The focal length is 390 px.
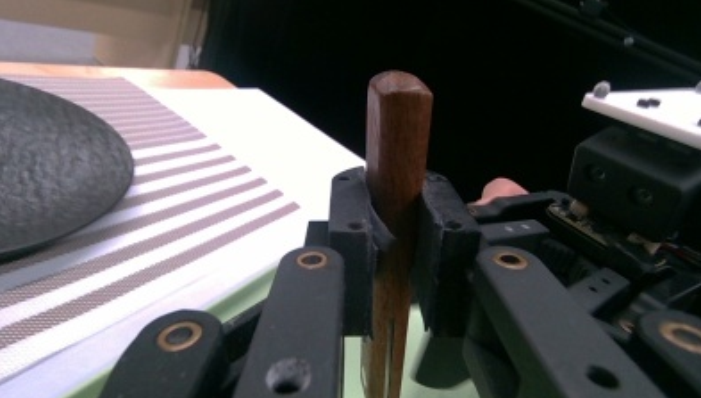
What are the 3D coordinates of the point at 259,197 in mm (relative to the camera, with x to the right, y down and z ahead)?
(-89, -2, 379)

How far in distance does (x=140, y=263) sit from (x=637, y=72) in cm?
106.8

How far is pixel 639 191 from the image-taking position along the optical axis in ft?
0.469

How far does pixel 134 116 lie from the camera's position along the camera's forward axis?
39.9 cm

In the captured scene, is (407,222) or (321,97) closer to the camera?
(407,222)

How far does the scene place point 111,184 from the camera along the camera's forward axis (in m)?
0.271

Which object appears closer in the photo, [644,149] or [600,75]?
[644,149]

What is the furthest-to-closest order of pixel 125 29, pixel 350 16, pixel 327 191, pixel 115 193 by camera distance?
pixel 125 29
pixel 350 16
pixel 327 191
pixel 115 193

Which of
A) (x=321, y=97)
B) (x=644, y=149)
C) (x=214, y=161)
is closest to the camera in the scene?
(x=644, y=149)

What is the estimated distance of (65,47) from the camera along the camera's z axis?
1.950 m

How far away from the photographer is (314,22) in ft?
4.019

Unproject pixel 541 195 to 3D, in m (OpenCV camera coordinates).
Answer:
(0.092, -0.002, 0.187)

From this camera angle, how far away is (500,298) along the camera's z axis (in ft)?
0.209

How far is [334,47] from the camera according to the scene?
1.206m

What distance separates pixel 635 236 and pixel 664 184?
1.05 inches

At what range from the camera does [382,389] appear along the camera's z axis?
0.374ft

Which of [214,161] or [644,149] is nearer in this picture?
[644,149]

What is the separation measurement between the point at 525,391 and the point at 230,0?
5.256 ft

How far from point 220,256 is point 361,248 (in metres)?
0.237

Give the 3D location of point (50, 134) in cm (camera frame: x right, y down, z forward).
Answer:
(-23.4, -5.0, 29.7)

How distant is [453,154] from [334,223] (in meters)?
1.081

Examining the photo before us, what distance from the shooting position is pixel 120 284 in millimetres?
234

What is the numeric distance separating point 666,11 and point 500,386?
113.6 centimetres
